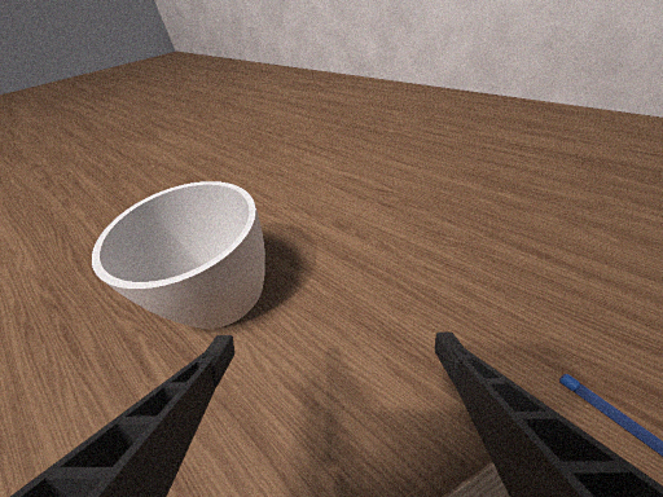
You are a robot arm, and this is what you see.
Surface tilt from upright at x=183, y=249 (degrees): 14
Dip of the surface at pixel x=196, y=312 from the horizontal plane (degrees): 80
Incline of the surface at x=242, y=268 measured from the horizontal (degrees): 84
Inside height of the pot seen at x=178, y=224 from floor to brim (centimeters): 7.8
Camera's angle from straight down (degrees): 43
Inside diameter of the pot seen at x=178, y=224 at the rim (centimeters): 10.3
